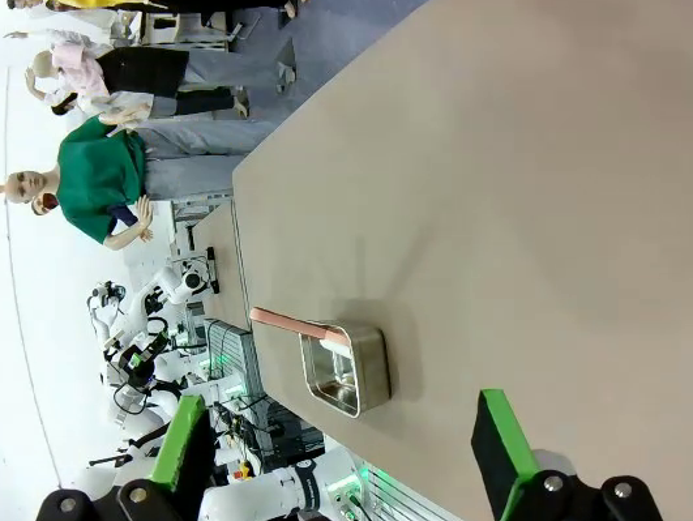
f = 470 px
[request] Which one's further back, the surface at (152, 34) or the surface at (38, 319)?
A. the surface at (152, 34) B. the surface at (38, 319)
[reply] B
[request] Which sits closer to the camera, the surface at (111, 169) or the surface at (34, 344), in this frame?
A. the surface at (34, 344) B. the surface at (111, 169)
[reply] B
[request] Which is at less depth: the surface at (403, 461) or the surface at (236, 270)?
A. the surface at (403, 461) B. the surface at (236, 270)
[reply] A
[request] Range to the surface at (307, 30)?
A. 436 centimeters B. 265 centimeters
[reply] B
